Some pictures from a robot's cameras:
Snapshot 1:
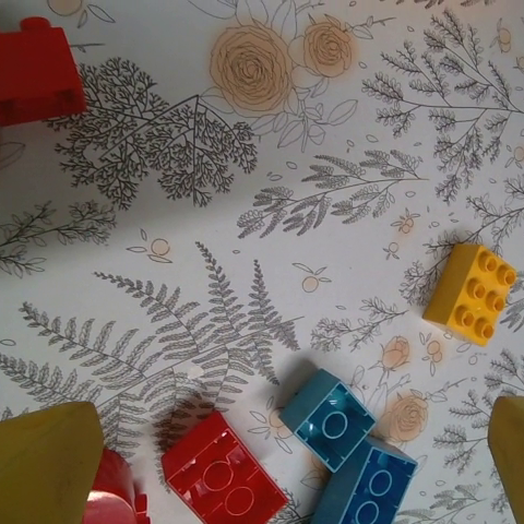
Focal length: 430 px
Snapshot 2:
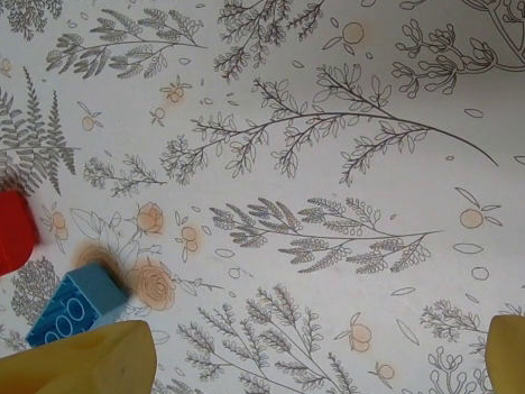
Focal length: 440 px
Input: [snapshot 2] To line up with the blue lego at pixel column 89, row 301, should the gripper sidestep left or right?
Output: left
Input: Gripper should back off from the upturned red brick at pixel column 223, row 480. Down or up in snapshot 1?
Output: up
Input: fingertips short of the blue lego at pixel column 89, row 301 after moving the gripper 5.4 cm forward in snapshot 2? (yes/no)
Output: yes
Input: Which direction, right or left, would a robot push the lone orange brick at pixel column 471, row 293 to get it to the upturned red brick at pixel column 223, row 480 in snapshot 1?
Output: left
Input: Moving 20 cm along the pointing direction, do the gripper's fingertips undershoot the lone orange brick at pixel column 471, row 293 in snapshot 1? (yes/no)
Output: no
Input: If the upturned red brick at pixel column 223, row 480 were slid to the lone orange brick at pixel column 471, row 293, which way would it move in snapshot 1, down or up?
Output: up
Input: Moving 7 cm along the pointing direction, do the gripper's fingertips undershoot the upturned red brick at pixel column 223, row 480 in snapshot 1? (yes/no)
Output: no
